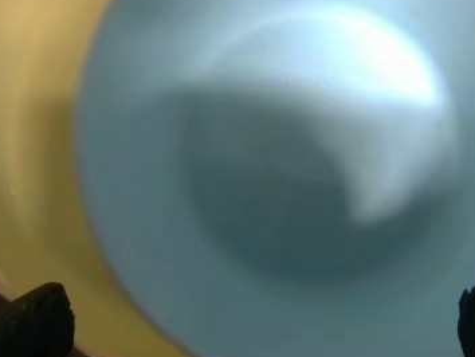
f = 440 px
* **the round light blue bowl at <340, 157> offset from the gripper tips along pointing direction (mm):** 60
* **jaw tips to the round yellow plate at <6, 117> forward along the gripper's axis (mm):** 69
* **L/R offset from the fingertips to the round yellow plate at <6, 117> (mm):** left: 87
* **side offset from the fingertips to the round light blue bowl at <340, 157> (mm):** right: 27
